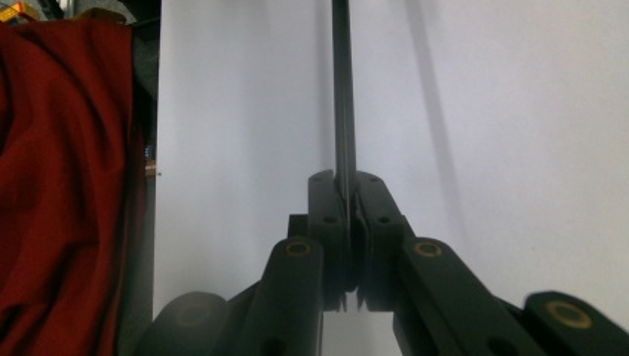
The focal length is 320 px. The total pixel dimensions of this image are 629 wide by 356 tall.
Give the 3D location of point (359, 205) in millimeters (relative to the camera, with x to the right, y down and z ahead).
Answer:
(13, 8, 89)

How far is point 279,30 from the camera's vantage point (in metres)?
0.175

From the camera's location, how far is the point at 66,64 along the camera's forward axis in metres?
0.251

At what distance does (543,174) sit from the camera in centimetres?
13.8

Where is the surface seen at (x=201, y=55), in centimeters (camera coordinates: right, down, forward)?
(-6.5, -6.9, 18.3)

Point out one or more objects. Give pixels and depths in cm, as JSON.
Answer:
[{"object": "red cloth", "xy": [67, 184], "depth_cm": 21.8}]

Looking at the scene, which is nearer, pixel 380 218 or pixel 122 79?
pixel 380 218

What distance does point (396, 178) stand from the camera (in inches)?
5.92

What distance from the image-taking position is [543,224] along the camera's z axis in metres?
0.135

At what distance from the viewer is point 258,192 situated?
0.537 ft

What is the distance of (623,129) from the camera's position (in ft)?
0.439

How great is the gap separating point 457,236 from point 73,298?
252 millimetres

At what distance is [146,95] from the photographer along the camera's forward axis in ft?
0.871

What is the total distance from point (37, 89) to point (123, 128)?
0.064m

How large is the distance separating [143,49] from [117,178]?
4.86 inches

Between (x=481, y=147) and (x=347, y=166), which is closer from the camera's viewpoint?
(x=347, y=166)

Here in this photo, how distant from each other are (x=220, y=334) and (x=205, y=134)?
14.1 cm

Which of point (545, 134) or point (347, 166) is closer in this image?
point (347, 166)
